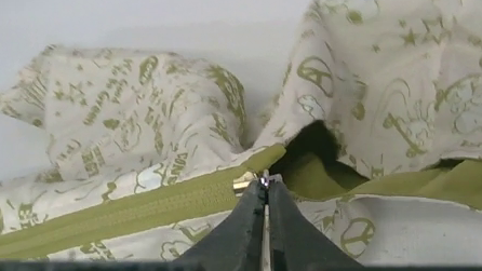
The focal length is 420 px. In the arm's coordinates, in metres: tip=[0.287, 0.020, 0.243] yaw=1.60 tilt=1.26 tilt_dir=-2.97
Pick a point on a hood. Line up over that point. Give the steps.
Hood: pixel (443, 94)
Going straight down, the gripper lands at: (382, 247)
Error right in the image ≈ 0.063 m
Error up in the image ≈ 0.099 m
Image right, in the arm's axes = (cos(yaw), sin(yaw)) = (cos(1.60), sin(1.60)) = (-0.029, 1.000)
Image up, in the arm's axes = (-sin(yaw), cos(yaw)) = (-1.000, -0.029)
Move = error right · image right + error up · image up = 0.063 · (-0.029, 1.000) + 0.099 · (-1.000, -0.029) = (-0.101, 0.060) m
Target = tip + move = (0.287, 0.020) + (-0.101, 0.060) = (0.186, 0.080) m
Length of the move = √((-0.101)² + 0.060²) = 0.117 m
Already lined up (within 0.02 m)? 0.117 ≥ 0.02, so no
